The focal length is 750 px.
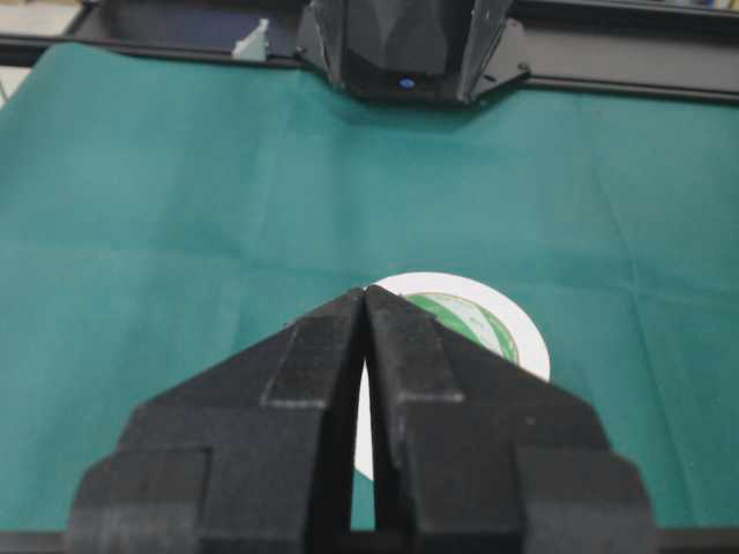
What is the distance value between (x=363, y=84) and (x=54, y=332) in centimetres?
29.3

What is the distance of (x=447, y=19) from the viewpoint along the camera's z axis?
21.55 inches

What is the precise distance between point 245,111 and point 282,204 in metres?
0.118

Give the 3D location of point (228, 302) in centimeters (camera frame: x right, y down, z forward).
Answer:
(-7.9, 0.9, 43.2)

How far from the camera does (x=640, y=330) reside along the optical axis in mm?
426

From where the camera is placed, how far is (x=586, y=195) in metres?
0.513

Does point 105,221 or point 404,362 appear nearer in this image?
point 404,362

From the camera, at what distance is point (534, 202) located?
507mm

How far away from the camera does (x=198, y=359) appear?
15.81 inches

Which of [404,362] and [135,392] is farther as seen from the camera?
[135,392]

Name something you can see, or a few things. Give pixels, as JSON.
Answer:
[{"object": "roll", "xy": [515, 329]}]

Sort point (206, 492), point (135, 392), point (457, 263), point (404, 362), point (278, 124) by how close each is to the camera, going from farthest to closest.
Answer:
point (278, 124), point (457, 263), point (135, 392), point (404, 362), point (206, 492)

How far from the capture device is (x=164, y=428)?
77 mm

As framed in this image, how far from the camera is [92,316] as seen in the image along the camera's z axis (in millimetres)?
422

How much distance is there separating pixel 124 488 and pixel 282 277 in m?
0.382

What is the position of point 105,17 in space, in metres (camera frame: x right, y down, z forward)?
(-0.236, -0.245, 0.680)

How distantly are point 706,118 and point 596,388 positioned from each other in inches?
11.91

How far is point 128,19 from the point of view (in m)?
0.679
